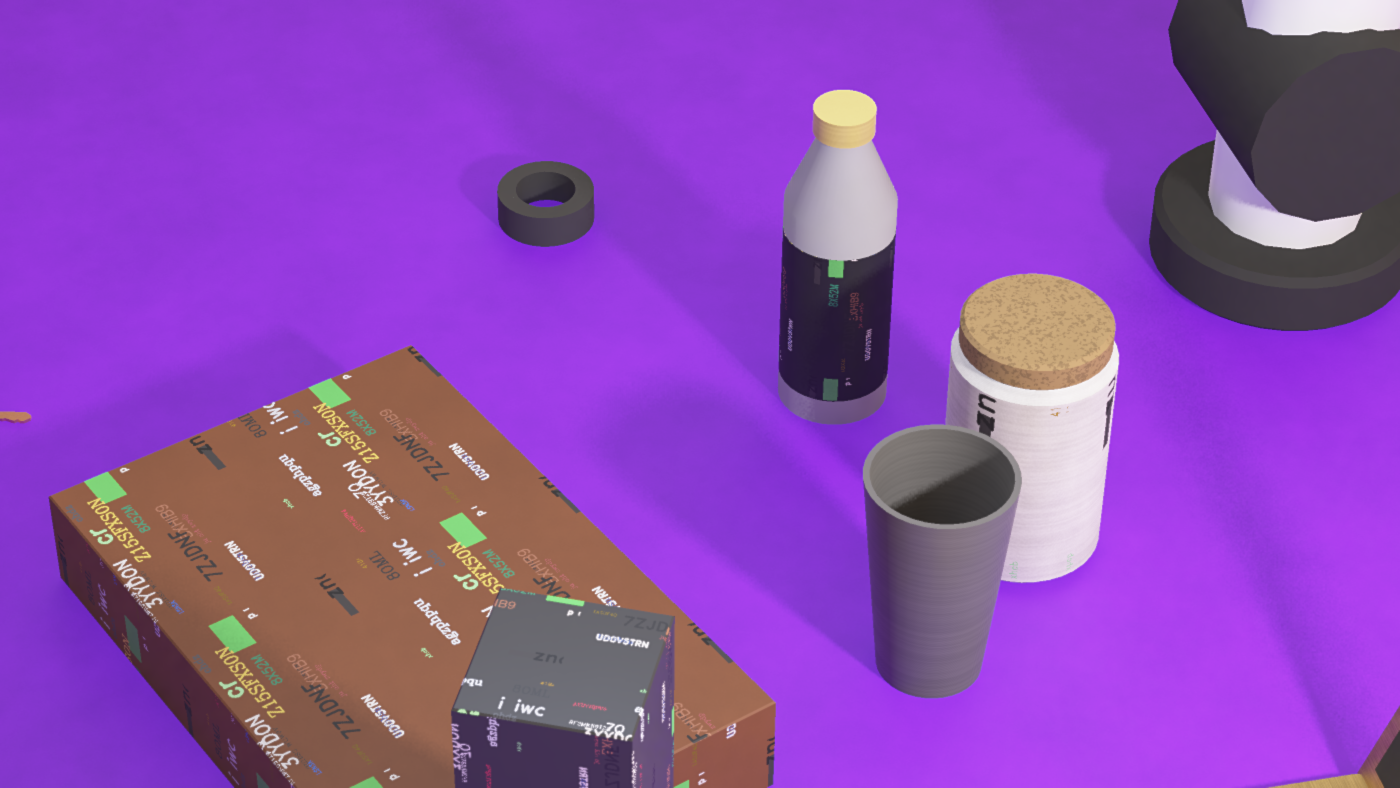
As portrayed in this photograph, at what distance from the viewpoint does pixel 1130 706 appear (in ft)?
5.075

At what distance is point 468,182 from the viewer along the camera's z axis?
1852 mm

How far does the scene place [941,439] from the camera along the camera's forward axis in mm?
1524

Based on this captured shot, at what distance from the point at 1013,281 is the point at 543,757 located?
421 millimetres

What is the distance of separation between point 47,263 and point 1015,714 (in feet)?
1.933

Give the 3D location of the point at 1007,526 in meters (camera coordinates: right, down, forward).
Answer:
(0.135, 0.058, 1.490)

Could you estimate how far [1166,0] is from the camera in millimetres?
1999

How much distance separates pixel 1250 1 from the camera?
1.699 m

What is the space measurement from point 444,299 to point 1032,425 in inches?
14.69

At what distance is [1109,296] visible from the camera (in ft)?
5.841

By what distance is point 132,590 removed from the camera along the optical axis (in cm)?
152.3

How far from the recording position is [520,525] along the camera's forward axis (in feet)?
5.114

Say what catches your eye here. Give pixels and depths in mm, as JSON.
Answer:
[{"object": "cup", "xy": [936, 562], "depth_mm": 1484}]

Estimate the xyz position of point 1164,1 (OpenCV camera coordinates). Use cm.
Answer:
(27.4, -23.1, 199.8)

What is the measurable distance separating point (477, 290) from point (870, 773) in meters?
0.397

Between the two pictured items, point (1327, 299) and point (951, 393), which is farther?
point (1327, 299)

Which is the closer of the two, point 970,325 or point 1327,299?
point 970,325

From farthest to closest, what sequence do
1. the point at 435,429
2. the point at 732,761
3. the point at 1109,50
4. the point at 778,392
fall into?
the point at 1109,50
the point at 778,392
the point at 435,429
the point at 732,761
